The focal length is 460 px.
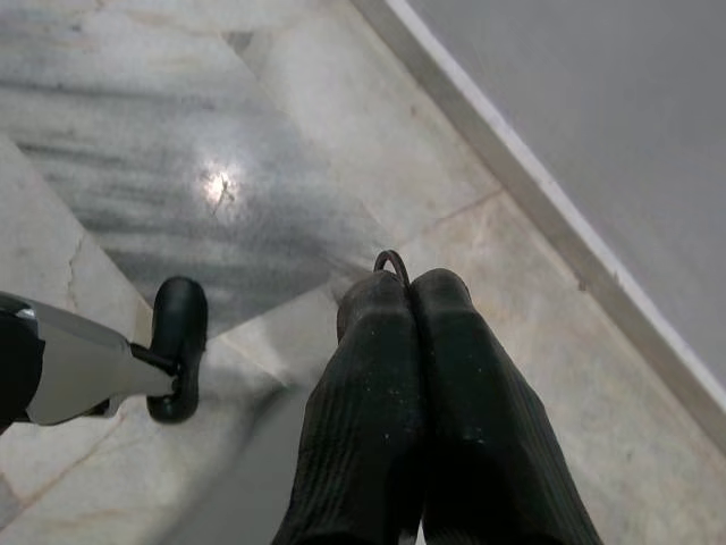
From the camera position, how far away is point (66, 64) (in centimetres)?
64.0

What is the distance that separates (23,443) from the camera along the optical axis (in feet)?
1.940

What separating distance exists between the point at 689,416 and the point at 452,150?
1.618 ft

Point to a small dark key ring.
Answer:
(394, 261)

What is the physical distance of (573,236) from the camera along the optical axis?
585 millimetres

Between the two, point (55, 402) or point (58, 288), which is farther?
point (58, 288)

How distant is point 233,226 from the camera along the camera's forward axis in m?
0.631

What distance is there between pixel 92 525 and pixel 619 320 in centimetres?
74.4

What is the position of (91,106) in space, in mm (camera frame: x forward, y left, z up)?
(636, 377, 224)

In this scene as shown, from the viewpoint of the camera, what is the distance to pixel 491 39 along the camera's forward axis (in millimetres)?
493

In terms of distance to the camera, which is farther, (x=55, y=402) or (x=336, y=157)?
(x=336, y=157)

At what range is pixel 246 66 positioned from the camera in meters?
0.653

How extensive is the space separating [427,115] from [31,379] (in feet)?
1.810

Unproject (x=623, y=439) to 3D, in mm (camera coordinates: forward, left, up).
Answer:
(628, -360, -238)

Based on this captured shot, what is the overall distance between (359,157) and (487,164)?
18.0cm

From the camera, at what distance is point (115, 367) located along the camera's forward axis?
403 millimetres

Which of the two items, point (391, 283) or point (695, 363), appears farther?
point (695, 363)

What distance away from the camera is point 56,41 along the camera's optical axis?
0.642m
